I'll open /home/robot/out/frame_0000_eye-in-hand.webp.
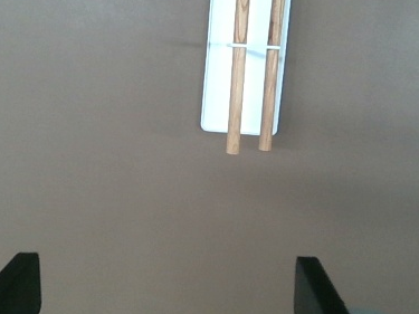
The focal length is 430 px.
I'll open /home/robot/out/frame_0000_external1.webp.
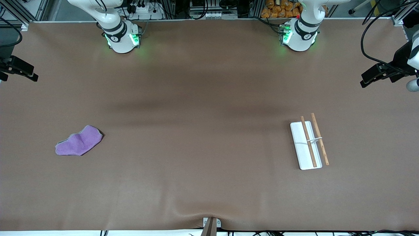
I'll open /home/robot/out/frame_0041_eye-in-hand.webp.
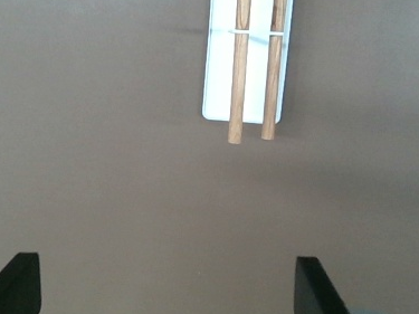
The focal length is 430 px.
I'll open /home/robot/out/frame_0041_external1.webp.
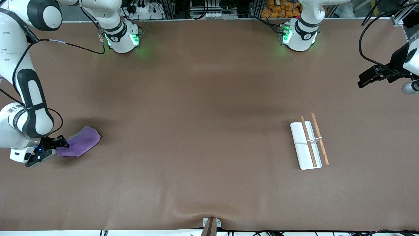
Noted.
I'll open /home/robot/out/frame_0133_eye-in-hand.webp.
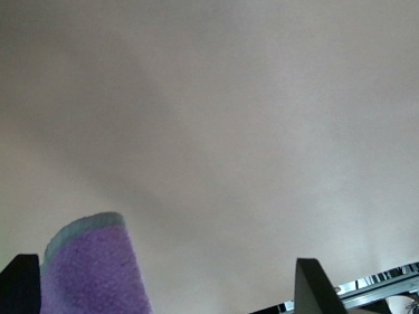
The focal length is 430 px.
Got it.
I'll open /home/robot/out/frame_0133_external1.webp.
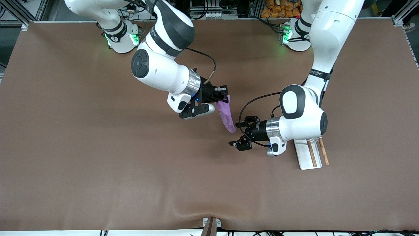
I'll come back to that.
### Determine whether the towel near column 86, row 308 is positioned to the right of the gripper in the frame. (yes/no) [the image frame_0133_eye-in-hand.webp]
No.

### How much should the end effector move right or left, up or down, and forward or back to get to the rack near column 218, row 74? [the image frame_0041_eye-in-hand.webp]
Move the gripper 40 mm to the right, 83 mm up and 423 mm forward.

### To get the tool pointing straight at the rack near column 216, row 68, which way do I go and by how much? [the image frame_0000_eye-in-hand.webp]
Jog 37 mm to the right and 91 mm up.

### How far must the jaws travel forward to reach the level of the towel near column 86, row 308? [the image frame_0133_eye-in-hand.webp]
33 mm forward.

